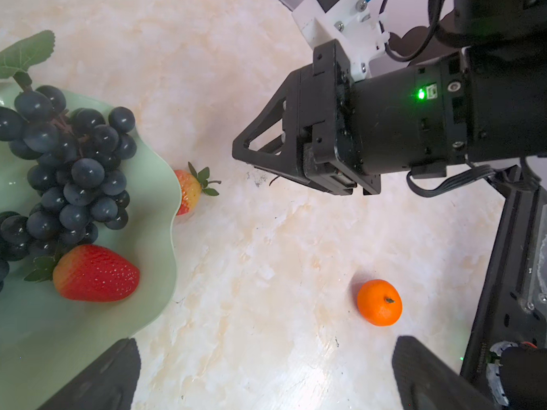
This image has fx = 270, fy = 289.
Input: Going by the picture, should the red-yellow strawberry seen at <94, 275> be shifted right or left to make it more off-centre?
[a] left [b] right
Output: [a] left
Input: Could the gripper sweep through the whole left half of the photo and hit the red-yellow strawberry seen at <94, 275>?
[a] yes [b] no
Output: [a] yes
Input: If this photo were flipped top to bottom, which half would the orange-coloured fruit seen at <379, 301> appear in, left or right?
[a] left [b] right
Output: [b] right
